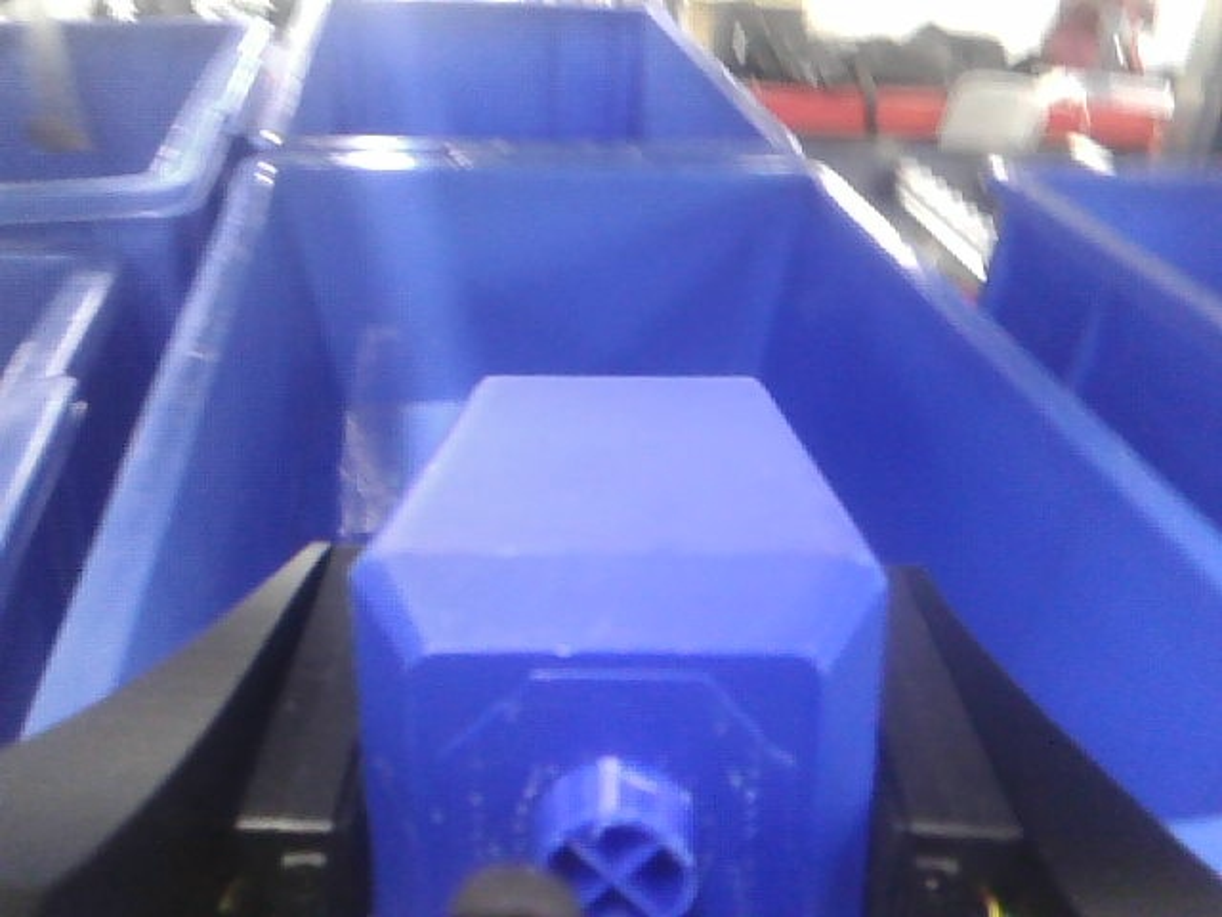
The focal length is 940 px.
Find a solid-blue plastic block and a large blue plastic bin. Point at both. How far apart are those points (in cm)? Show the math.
Solid-blue plastic block: pixel (638, 539), depth ≈ 8.2 cm
Large blue plastic bin: pixel (392, 67), depth ≈ 95.2 cm
Offset across the image ≈ 41.4 cm
Depth offset = 95.2 - 8.2 = 87.0 cm
Straight-line distance = √(offset across the image² + depth offset²) = √(41.4² + 87.0²) = 96.3 cm
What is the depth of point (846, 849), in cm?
7.8
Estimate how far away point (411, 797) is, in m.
0.076
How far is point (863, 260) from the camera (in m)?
0.519
